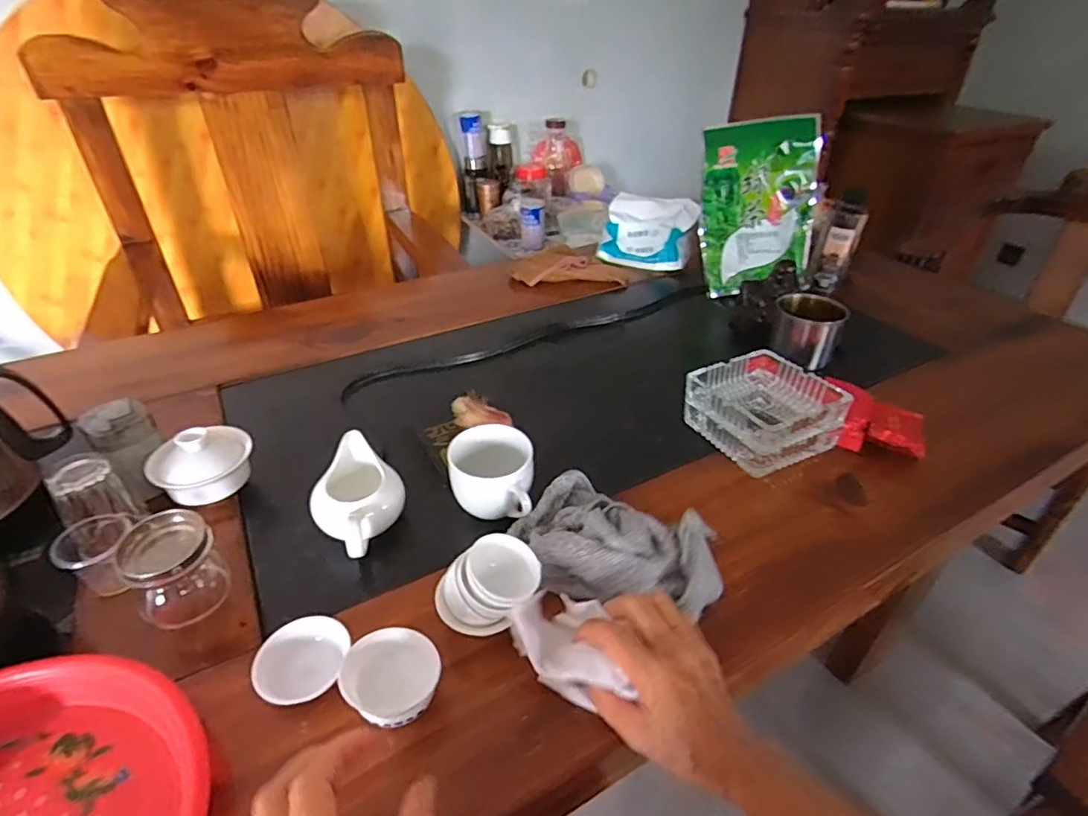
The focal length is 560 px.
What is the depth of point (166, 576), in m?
0.412
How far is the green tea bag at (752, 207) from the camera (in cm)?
87.2
